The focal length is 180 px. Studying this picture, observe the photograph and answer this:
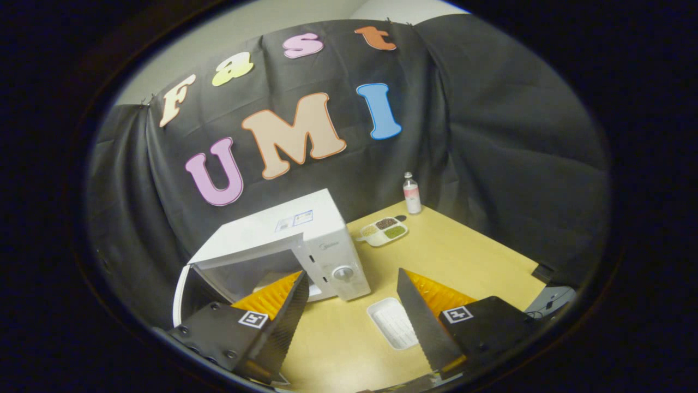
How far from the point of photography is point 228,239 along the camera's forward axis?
0.376 metres

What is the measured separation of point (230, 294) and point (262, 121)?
715 millimetres

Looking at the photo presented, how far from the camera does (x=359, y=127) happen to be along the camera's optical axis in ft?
2.248

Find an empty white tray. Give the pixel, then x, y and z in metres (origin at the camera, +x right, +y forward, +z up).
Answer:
[389, 321], at (0.088, 0.285, -0.297)

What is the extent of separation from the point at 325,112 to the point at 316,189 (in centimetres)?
37.8

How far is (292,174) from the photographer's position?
2.259ft

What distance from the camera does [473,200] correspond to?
0.808 m

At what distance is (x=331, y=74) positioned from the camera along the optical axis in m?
0.569

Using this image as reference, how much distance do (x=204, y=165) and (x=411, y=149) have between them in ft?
3.171

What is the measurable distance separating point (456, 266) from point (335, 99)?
0.808 metres

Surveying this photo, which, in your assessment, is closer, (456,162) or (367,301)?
(367,301)

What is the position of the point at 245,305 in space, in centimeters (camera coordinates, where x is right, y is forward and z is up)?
(-6.3, 7.3, -7.2)

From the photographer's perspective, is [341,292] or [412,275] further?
[341,292]

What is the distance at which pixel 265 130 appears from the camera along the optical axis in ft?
1.939

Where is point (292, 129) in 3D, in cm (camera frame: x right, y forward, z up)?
(-22.7, 61.8, 32.8)

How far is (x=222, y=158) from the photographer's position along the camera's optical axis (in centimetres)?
57.9

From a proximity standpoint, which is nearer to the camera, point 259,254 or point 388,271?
point 259,254

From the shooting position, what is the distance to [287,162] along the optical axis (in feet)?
2.179
